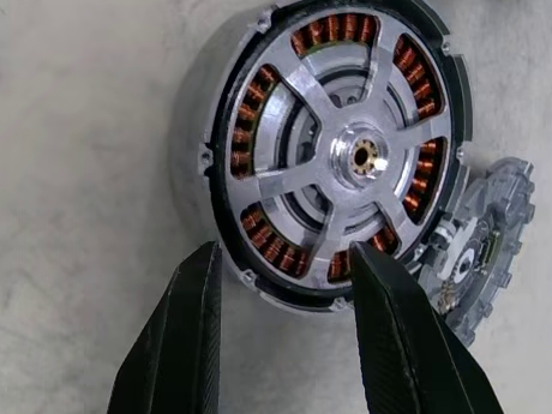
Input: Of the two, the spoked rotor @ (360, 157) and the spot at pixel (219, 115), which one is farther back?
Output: the spoked rotor @ (360, 157)
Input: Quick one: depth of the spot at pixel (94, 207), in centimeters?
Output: 11.2 centimetres
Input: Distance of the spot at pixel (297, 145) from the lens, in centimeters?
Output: 12.8 centimetres
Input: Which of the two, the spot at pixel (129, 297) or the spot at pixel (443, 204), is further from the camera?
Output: the spot at pixel (443, 204)
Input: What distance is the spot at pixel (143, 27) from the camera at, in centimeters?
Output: 10.9 centimetres
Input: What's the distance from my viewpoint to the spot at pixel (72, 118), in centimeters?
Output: 10.5 centimetres
